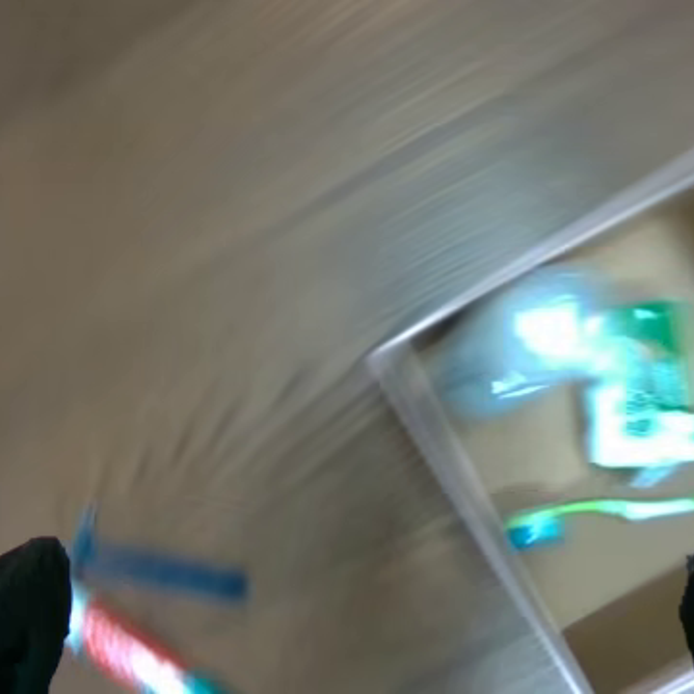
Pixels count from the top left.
> I need the box at pixel (427, 417) at the toothbrush at pixel (669, 506). Do I move it left or right in the picture?
Right.
> From the camera's view, to reach the packet at pixel (640, 386), which way must the box at pixel (427, 417) travel horizontally?
Right.
> To bring the toothbrush at pixel (669, 506) over to the packet at pixel (640, 386), does the robot need to move it down or up in the image?
Up.
